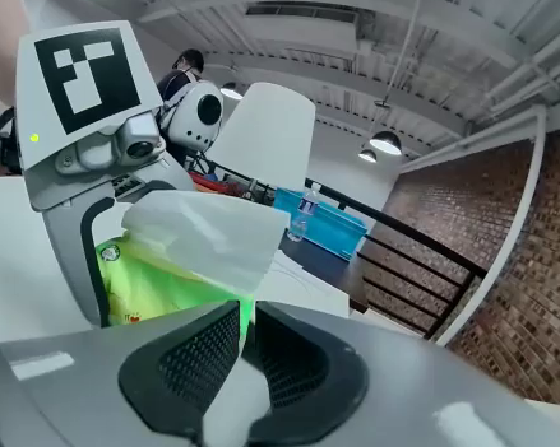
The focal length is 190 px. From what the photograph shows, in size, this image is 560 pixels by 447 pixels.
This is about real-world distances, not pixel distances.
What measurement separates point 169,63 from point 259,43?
1.979 m

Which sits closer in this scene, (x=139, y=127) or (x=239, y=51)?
(x=139, y=127)

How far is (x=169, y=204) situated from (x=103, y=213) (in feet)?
1.296

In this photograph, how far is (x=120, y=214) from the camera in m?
0.355

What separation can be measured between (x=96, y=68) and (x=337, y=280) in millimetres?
640

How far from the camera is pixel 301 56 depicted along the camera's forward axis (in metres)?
2.838

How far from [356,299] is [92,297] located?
55.5cm

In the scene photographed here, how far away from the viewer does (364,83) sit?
9.227 ft

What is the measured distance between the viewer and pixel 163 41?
2461mm

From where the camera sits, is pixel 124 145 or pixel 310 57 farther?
pixel 310 57

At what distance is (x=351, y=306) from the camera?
0.501 m

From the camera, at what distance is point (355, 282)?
618 mm

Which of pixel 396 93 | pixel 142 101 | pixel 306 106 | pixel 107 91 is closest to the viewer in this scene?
pixel 107 91

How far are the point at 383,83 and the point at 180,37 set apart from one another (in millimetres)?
4058

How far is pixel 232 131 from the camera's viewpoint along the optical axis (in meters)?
0.335

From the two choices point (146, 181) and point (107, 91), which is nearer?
point (107, 91)

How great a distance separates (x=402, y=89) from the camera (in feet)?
8.657

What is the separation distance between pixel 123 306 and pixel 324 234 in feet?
2.405

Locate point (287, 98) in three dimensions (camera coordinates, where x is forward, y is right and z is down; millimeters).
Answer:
(295, 19, -214)

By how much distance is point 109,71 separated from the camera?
6.3 cm

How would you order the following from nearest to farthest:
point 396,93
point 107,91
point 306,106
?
point 107,91 < point 306,106 < point 396,93

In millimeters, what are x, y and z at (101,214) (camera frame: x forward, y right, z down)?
(318, -394, -13)

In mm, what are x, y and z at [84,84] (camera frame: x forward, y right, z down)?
(53, -98, -72)
